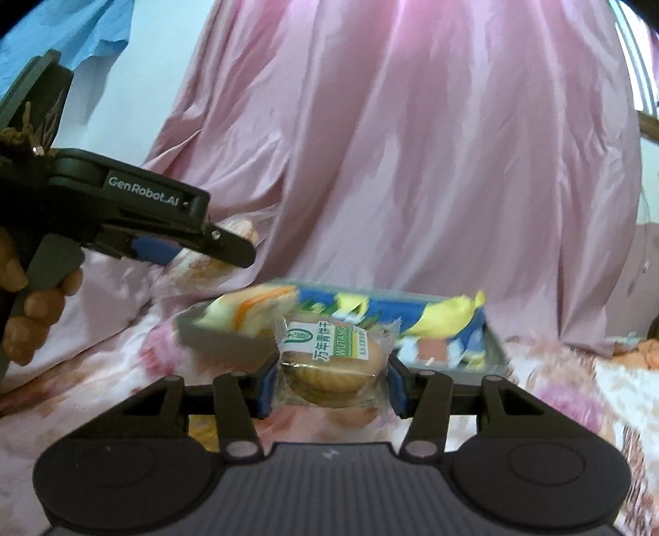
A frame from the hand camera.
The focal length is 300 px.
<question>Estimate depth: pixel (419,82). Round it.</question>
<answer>It's 19 inches away.</answer>
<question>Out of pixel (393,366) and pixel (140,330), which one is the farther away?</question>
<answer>Pixel (140,330) is more distant.</answer>
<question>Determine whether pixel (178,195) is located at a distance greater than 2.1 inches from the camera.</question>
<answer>Yes</answer>
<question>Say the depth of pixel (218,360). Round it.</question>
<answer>Roughly 13 inches from the viewpoint.</answer>
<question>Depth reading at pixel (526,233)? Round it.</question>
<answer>Pixel (526,233) sits about 20 inches away.</answer>
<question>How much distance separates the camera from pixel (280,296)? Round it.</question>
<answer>Maybe 14 inches.</answer>
